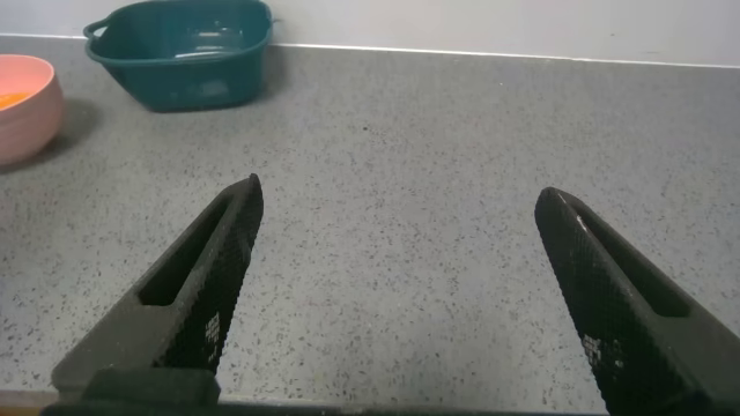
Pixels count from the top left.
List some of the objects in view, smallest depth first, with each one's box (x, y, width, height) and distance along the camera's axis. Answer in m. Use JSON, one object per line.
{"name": "pink bowl", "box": [0, 54, 64, 111], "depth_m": 0.365}
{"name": "teal plastic basin", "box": [83, 0, 189, 112], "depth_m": 0.552}

